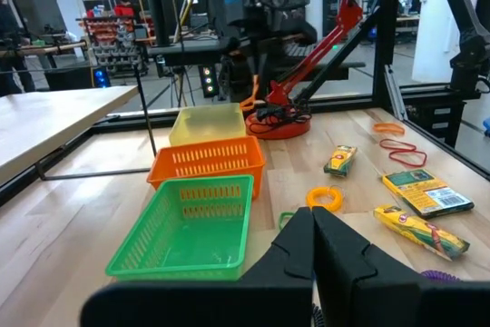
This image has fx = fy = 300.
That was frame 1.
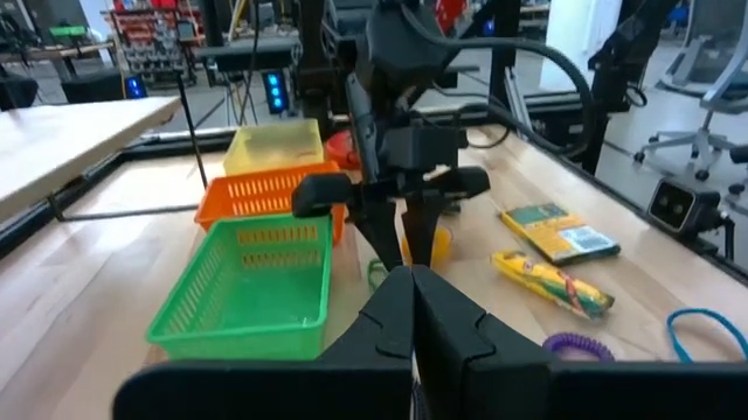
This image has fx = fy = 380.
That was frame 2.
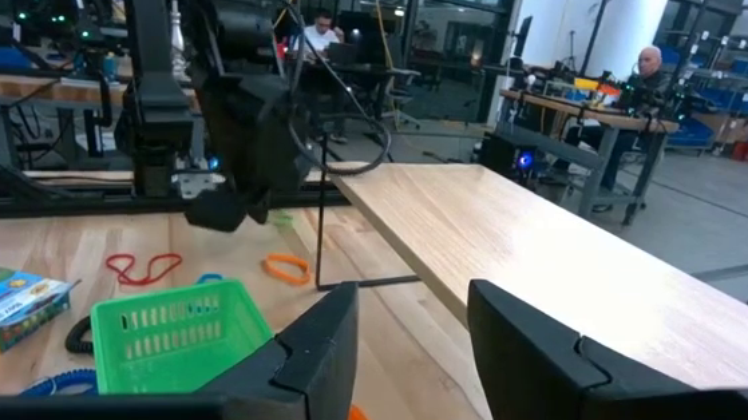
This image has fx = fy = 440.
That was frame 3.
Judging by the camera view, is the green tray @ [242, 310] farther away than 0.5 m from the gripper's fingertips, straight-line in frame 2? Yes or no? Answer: no
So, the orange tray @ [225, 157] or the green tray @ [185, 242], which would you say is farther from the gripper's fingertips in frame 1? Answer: the orange tray
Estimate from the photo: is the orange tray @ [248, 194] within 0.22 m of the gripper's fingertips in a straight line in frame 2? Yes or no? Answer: no
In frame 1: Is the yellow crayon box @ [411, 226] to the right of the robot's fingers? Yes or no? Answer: yes
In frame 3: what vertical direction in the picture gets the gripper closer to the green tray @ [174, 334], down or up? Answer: down
